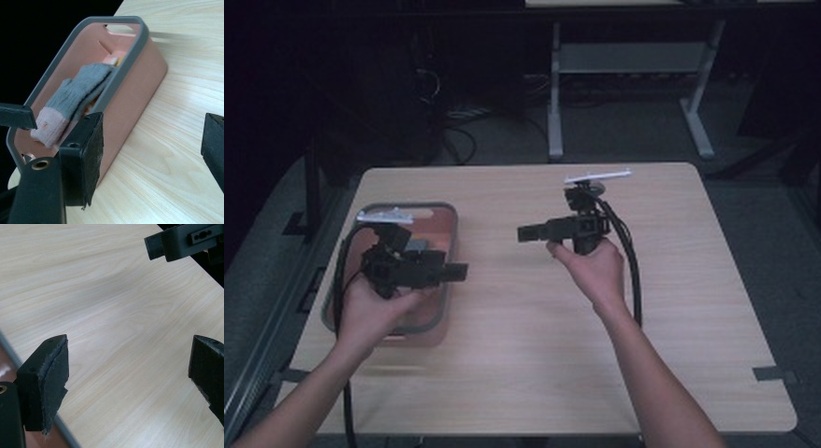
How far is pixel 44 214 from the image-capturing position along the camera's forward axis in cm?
5.1

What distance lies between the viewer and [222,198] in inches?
7.72

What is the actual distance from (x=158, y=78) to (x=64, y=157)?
259 mm

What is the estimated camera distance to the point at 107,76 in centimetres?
31.2

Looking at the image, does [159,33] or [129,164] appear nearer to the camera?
[129,164]

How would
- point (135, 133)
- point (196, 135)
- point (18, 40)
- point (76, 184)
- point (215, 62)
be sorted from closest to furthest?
point (76, 184) → point (196, 135) → point (215, 62) → point (135, 133) → point (18, 40)

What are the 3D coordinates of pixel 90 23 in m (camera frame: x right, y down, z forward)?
(-0.038, -0.164, 0.381)

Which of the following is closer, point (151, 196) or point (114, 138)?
point (151, 196)

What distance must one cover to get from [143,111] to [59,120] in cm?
12.6

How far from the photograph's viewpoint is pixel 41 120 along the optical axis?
0.332m

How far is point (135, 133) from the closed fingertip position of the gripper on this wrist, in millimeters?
199

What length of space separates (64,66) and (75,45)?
0.046 meters

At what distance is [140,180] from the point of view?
268 mm

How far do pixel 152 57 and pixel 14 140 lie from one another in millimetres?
273

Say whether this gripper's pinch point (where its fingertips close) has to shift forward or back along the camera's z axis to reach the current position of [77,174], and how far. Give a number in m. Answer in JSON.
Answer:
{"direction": "back", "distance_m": 0.039}

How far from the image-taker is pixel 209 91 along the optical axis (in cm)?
25.4

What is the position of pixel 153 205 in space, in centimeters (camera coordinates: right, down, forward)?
(5.1, 11.4, 24.2)

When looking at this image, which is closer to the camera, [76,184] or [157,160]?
[76,184]

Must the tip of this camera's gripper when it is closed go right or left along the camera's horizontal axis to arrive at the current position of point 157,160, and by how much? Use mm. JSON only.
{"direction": "right", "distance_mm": 39}

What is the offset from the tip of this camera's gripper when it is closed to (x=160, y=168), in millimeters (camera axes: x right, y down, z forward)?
(42, 66, 145)

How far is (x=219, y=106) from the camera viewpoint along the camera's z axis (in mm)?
237

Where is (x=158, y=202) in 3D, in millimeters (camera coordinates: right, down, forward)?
(56, 109, 240)

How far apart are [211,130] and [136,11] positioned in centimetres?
43.1

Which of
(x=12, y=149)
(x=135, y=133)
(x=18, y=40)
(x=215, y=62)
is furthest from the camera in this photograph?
(x=18, y=40)

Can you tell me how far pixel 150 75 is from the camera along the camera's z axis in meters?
0.291

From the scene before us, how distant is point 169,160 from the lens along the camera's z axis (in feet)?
0.827

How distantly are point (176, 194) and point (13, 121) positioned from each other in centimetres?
19.3
